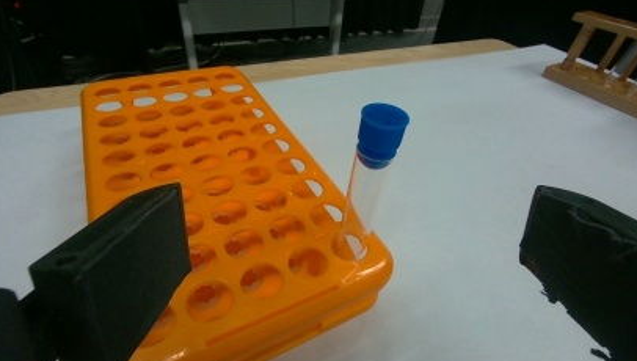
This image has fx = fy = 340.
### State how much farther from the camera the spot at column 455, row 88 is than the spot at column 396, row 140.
31.4 centimetres.

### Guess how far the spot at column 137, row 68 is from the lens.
155.3 centimetres.

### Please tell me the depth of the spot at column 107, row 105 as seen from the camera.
26.2 centimetres.

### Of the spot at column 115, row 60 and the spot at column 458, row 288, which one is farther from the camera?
The spot at column 115, row 60.

